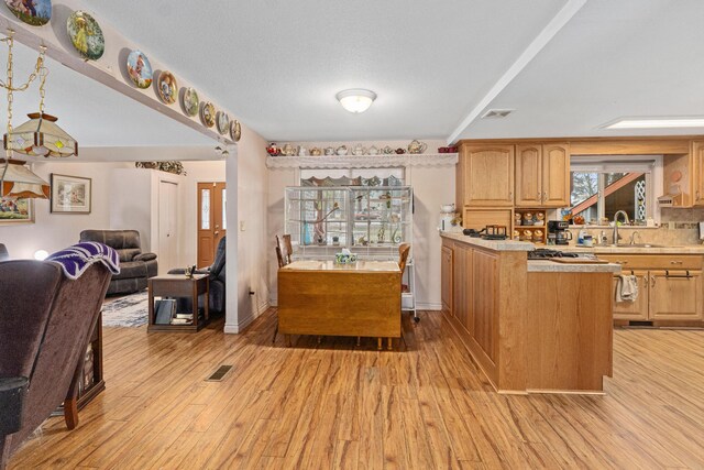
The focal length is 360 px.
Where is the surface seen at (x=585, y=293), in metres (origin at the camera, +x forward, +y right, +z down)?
(2.34, 1.54, 0.38)

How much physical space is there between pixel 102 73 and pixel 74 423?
1909 mm

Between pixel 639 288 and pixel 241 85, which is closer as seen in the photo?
pixel 241 85

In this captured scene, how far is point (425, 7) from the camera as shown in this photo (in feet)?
5.84

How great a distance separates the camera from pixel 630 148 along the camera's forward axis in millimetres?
4059

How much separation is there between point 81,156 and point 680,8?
6202 mm

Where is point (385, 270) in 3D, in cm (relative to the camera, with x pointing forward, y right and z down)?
(317, 30, 31)

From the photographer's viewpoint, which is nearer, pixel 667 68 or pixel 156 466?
pixel 156 466

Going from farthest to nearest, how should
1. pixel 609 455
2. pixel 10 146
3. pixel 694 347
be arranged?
pixel 694 347
pixel 609 455
pixel 10 146

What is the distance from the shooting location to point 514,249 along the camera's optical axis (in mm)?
2330

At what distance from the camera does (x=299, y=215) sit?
179 inches

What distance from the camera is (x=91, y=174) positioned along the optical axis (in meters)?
6.29

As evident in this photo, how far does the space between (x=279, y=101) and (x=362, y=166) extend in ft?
5.54

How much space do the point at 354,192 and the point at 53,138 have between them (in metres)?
3.23

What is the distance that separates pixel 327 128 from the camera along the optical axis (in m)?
4.04

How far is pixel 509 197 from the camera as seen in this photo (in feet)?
13.6

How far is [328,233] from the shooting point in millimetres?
4543

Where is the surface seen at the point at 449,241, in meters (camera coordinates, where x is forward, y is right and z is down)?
(4.07, 1.11, 0.08)

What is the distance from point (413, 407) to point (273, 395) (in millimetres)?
905

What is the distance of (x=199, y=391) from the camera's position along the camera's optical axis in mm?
2398

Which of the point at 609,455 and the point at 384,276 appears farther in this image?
the point at 384,276

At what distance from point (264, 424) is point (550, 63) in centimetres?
274

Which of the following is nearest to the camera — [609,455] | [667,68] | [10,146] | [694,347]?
[10,146]
